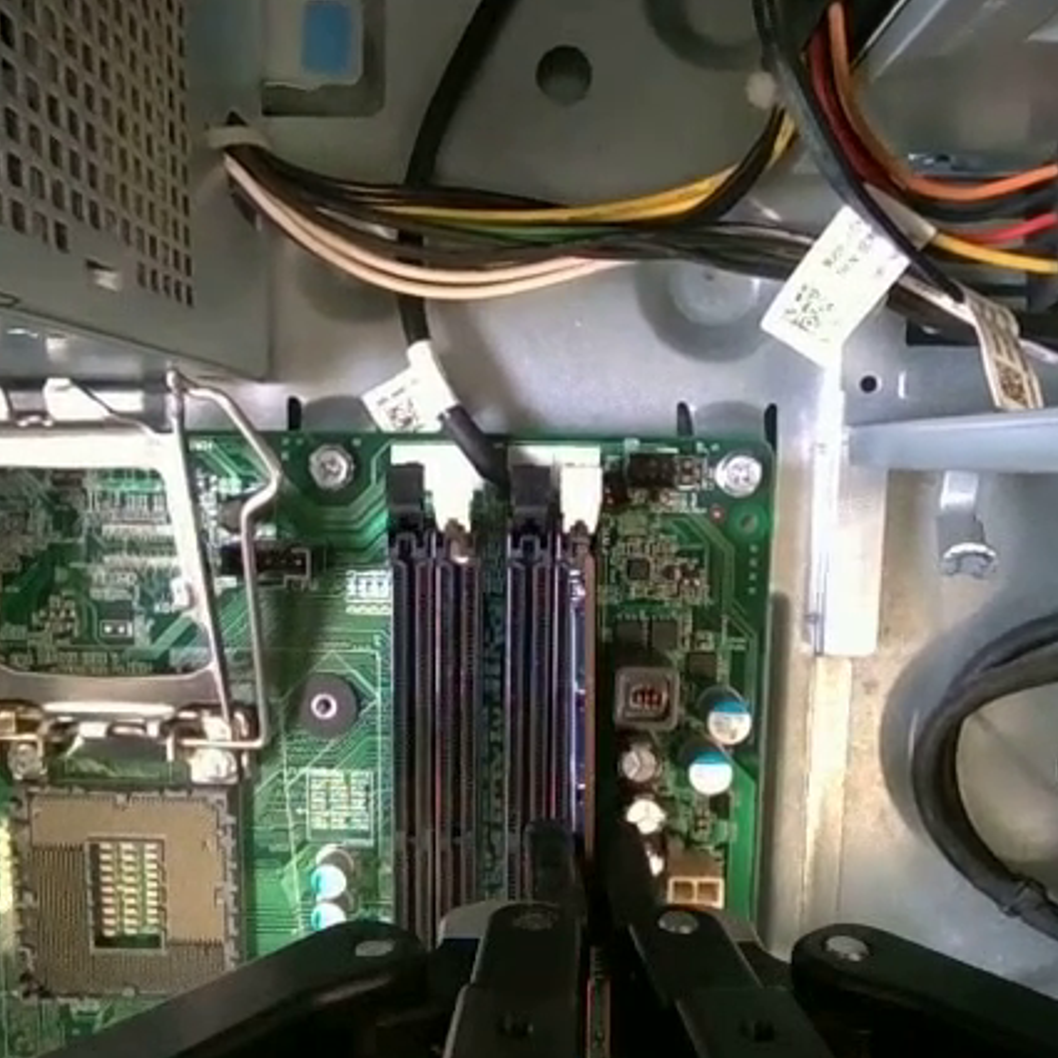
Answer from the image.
1. Roughly how far is the open CPU socket at 120,884 from the ram at 573,698 in the actual scene? Tell me briefly.
Around 9.5cm.
2. Wider than 2cm? I mean the open CPU socket at 120,884. (yes/no)
Yes
3. The ram at 573,698 is how far from the camera? Tell me briefly.
Roughly 16.3cm.
